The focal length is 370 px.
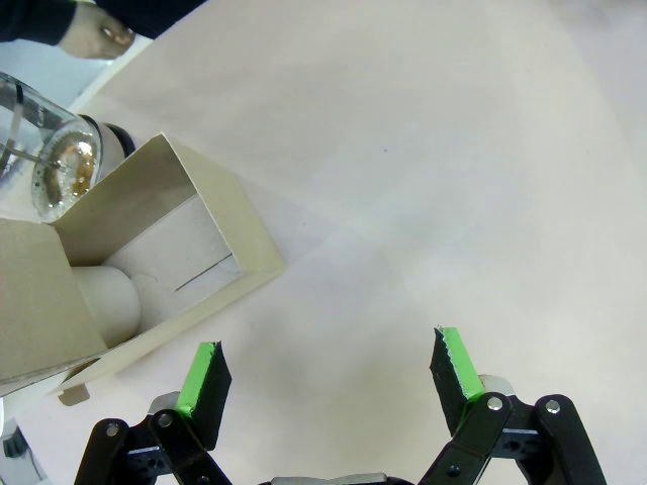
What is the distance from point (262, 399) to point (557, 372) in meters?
0.215

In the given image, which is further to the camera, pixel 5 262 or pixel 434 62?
pixel 434 62

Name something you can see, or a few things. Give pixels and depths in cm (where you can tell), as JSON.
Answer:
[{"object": "glass pitcher", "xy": [45, 152]}, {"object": "carrier", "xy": [193, 244], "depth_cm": 25.8}]

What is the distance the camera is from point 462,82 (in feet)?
0.789

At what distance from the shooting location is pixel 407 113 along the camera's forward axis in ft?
0.801

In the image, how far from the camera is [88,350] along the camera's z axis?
14.6cm

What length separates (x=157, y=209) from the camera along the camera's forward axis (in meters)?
0.242

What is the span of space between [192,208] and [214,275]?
0.174ft

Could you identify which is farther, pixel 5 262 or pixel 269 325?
pixel 269 325

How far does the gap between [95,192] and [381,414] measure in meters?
0.227

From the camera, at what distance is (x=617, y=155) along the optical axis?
0.719ft

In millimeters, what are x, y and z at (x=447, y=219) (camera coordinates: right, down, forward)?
(83, -19, 236)

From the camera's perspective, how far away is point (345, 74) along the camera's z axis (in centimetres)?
25.2

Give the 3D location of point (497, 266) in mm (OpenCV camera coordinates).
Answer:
(118, 12, 229)

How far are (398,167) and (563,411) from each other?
0.192 m

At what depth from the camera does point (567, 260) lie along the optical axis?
8.72 inches

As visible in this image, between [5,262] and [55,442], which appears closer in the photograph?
[5,262]

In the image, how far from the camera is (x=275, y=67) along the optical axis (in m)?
0.260
